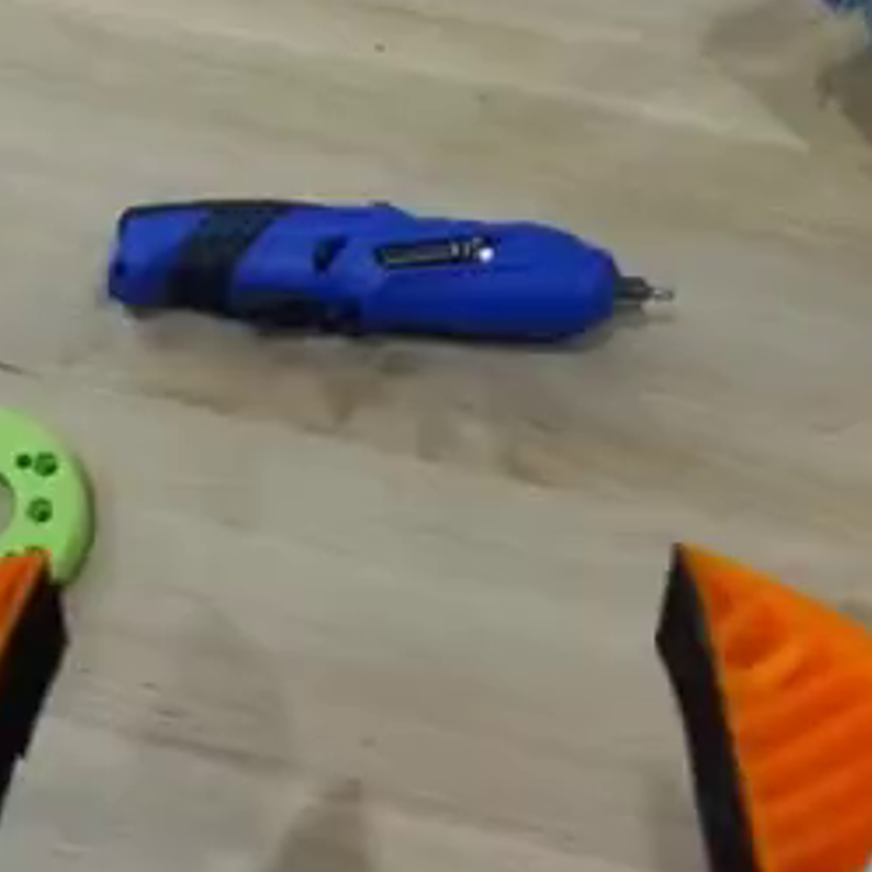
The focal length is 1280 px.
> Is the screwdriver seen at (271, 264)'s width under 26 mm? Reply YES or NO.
NO
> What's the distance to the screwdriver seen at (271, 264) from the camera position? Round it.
approximately 51 cm
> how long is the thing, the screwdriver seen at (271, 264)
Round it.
approximately 22 cm
